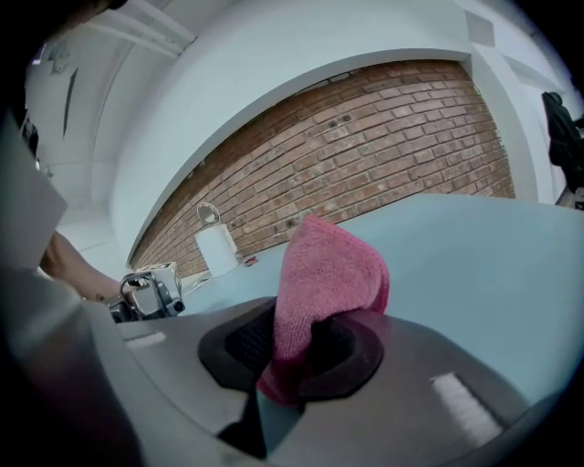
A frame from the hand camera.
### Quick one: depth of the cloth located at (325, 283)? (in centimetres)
approximately 8.2 cm

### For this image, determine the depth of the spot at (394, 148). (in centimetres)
approximately 46.5 cm

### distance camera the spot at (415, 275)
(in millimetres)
approximately 130 mm

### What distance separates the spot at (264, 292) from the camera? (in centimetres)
approximately 26.8 cm

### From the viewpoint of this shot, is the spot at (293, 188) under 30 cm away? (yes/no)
no

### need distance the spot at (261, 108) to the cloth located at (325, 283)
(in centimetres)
approximately 77.0 cm

